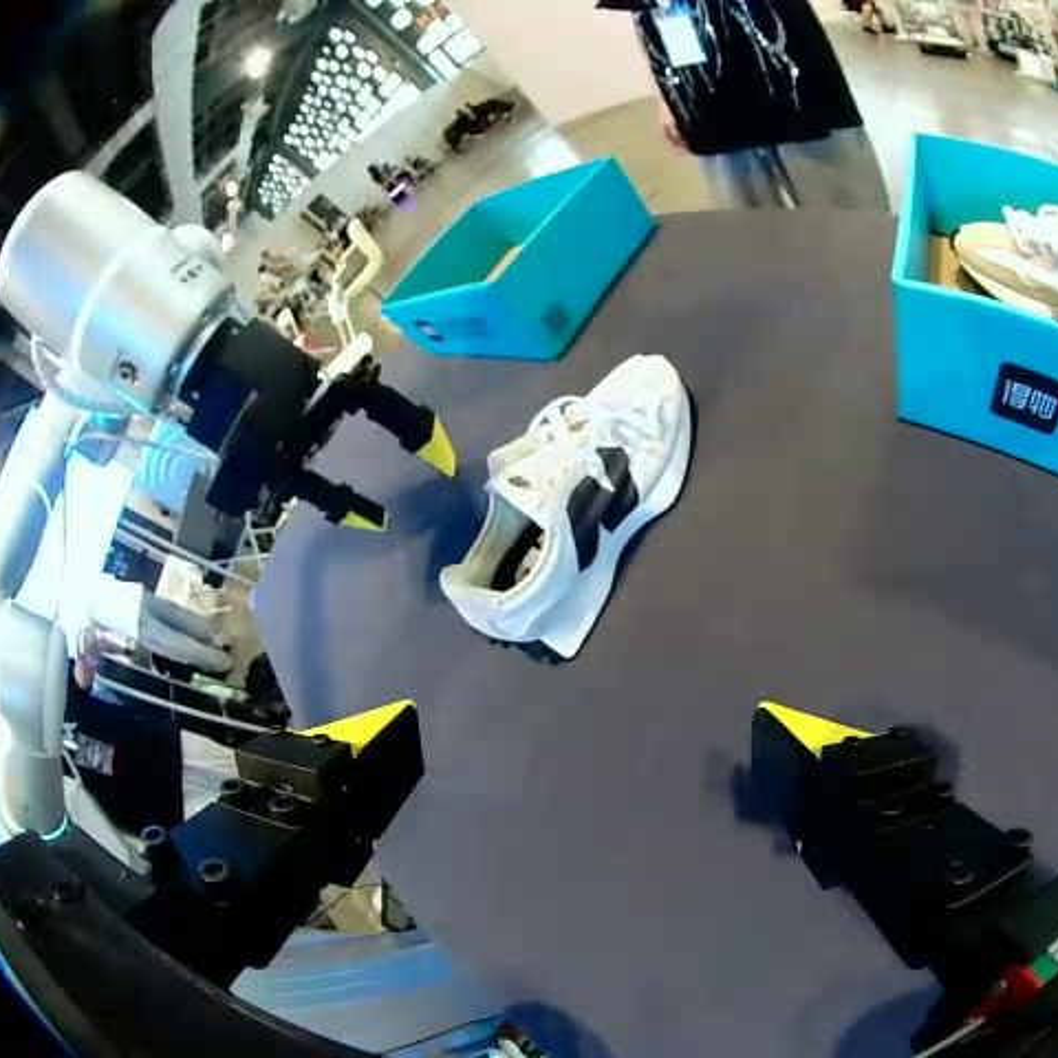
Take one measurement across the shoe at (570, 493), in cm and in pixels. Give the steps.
True size ≈ 12.7 cm
Edge pixels: (502, 449), (633, 534)
Size in pixels = √((633 − 502)² + (534 − 449)²) = 156 px
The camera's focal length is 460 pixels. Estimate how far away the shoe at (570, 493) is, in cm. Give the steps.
Distance = focal length × true size ÷ size in pixels = 460 × 12.7 ÷ 156 = 37.4 cm
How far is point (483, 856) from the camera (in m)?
0.346
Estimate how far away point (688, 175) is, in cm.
214.6
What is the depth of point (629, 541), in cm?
40.1
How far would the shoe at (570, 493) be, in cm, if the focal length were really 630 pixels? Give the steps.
Distance = focal length × true size ÷ size in pixels = 630 × 12.7 ÷ 156 = 51.3 cm
